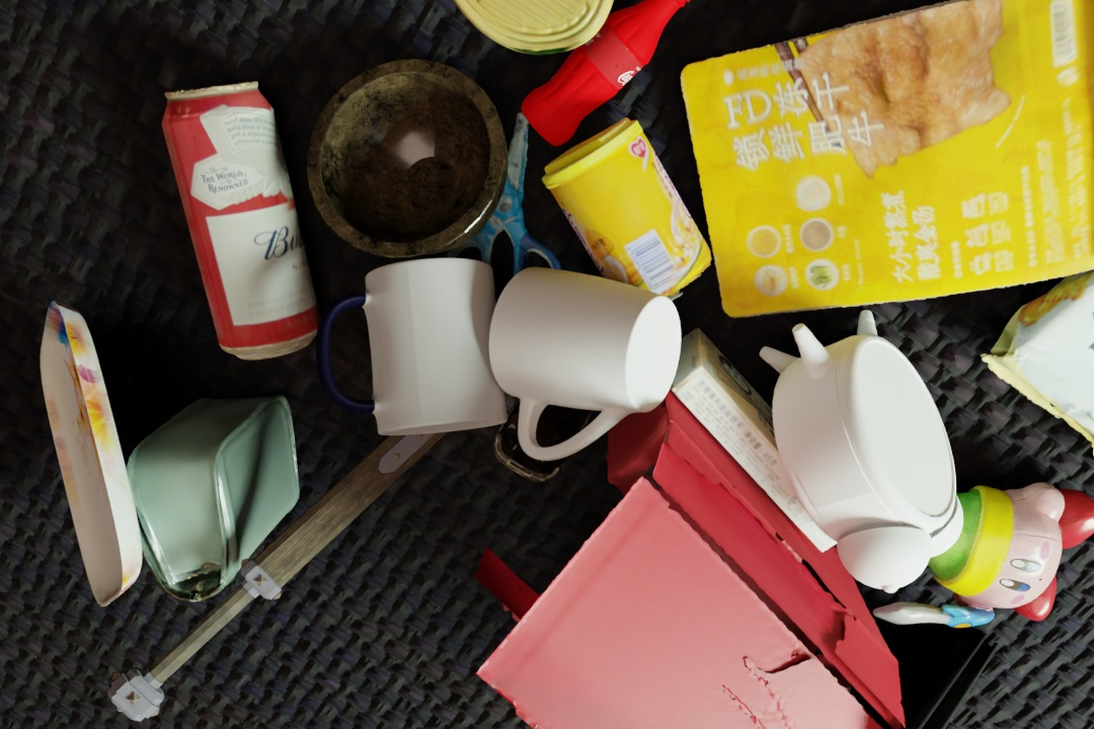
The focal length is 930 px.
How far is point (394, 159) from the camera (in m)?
0.55
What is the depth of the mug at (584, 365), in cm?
54.6
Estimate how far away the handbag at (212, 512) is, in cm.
63.3
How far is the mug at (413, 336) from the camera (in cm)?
56.4
